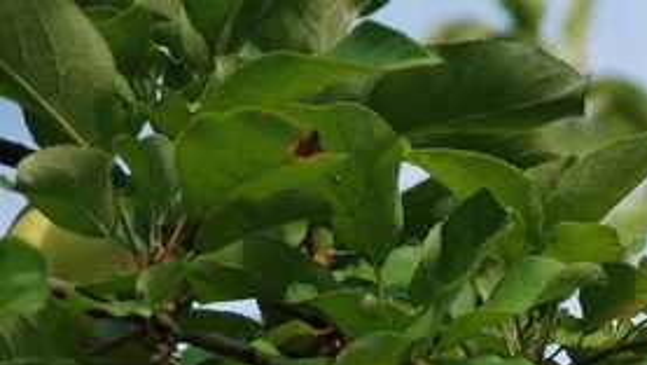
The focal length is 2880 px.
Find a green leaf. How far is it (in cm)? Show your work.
Location: (316, 69)
Opposite edges: (204, 101), (416, 43)
Size in the image = √((416 − 204)² + (101 − 43)²) = 220 px
Real size ≈ 7.1 cm
Distance = focal length × real size ÷ size in the image = 2880 × 7.1 ÷ 220 = 92.9 cm
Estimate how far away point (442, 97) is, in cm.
106.3
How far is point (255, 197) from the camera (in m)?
0.947
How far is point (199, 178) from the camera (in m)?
0.925
